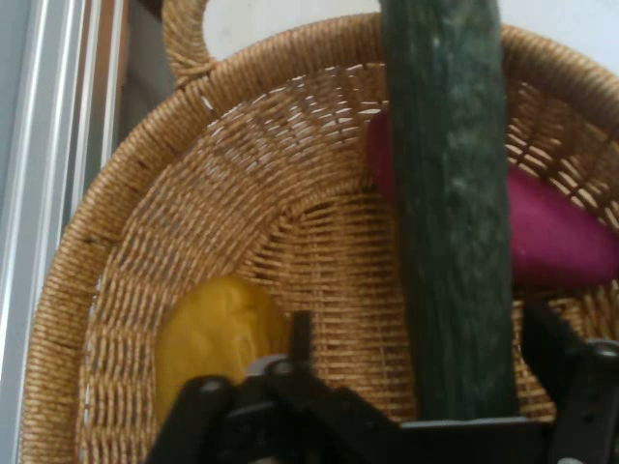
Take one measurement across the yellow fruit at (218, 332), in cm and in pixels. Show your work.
True span ~ 5.7 cm
Opposite edges: (154, 368), (274, 302)
Span in pixels = sqrt((274 - 154)**2 + (368 - 302)**2) = 137 px
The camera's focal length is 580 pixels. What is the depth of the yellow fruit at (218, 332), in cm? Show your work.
Distance = focal length * true span / span in pixels = 580 * 5.7 / 137 = 24.1 cm
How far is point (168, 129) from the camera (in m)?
0.25
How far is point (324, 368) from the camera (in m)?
0.27
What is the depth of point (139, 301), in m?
0.27
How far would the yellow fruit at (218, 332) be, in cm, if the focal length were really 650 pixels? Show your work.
Distance = focal length * true span / span in pixels = 650 * 5.7 / 137 = 27.0 cm
